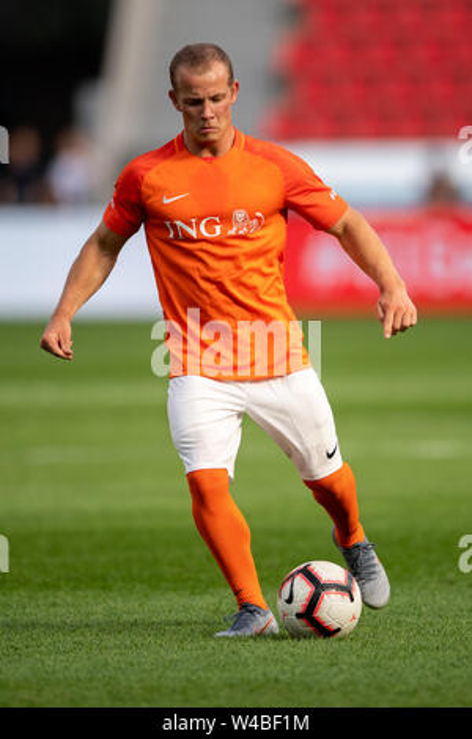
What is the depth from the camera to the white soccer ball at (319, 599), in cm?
1086.7
